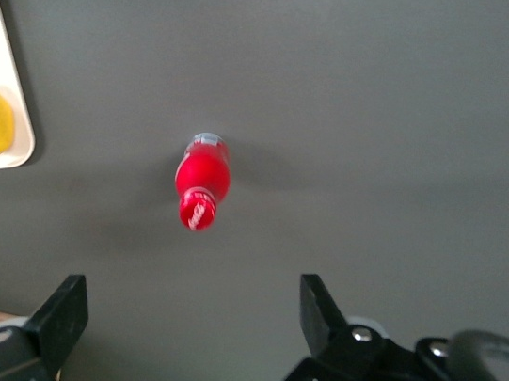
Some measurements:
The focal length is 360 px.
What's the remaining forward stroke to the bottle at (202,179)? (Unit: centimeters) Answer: Roughly 14 centimeters.
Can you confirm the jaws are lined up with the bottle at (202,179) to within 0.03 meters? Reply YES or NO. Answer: YES
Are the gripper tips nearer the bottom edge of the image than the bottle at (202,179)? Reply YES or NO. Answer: YES.
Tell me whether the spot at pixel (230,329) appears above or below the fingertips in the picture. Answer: Below.
